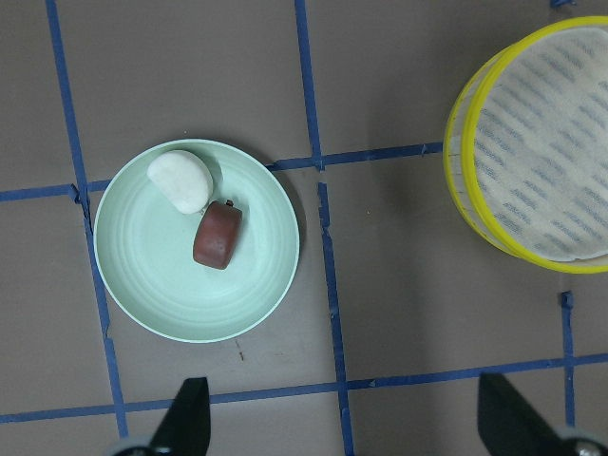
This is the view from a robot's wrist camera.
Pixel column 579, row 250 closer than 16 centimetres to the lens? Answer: no
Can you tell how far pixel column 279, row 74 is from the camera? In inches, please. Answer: I'd estimate 17.1 inches.
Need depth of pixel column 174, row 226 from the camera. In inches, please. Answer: Maybe 17.6 inches.
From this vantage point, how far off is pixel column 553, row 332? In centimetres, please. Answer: The camera is 47.1 centimetres from pixel column 553, row 332.
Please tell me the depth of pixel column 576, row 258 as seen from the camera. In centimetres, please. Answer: 40.2 centimetres, roughly.
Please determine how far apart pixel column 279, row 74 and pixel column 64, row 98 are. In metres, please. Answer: 0.215 metres or so.
